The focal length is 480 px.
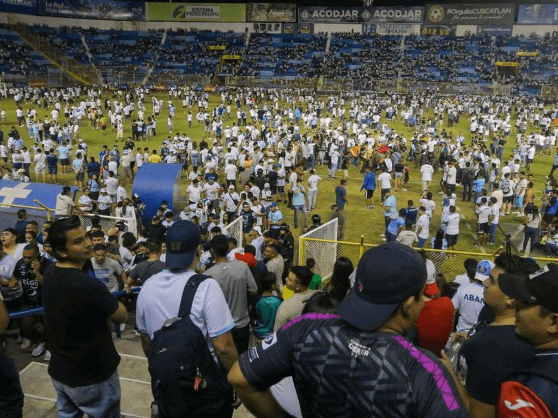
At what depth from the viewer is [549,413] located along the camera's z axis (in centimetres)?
166

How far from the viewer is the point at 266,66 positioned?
174 feet

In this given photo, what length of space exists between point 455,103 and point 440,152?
18.1 m

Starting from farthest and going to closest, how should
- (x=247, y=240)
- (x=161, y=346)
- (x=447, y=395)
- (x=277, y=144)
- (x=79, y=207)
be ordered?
1. (x=277, y=144)
2. (x=79, y=207)
3. (x=247, y=240)
4. (x=161, y=346)
5. (x=447, y=395)

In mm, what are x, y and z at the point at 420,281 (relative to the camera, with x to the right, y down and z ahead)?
(500, 254, 1693)

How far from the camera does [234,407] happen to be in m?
2.85

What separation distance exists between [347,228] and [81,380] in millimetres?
11305

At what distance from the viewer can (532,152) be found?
20344mm

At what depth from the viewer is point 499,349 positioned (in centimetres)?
251

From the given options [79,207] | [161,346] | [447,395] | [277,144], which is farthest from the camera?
[277,144]

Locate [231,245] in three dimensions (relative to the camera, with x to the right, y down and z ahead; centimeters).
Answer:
(-71, 54, 722)

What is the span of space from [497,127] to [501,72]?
88.0 ft

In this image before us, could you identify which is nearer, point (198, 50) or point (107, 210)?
point (107, 210)

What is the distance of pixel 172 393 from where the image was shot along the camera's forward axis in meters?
2.49

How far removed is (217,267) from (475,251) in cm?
936

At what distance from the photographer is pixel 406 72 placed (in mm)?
50844

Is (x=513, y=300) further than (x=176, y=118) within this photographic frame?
No

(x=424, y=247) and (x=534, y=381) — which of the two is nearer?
(x=534, y=381)

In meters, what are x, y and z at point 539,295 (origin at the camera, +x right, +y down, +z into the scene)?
(1.12, 0.37, 2.07)

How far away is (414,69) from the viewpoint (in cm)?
5134

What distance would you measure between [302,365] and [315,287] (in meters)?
5.14

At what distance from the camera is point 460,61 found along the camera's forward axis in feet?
170

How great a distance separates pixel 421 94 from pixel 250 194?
32.9 m
